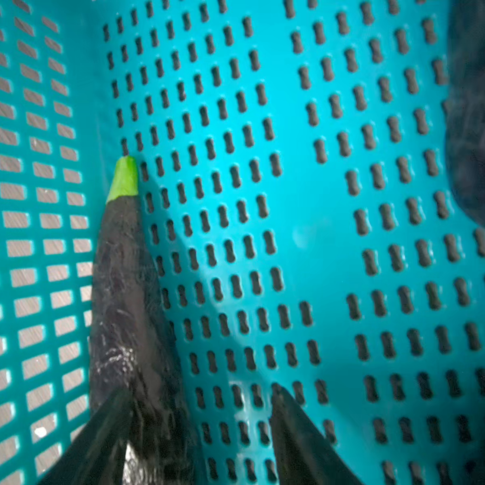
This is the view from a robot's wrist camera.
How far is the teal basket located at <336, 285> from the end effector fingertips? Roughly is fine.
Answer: Approx. 7 cm.
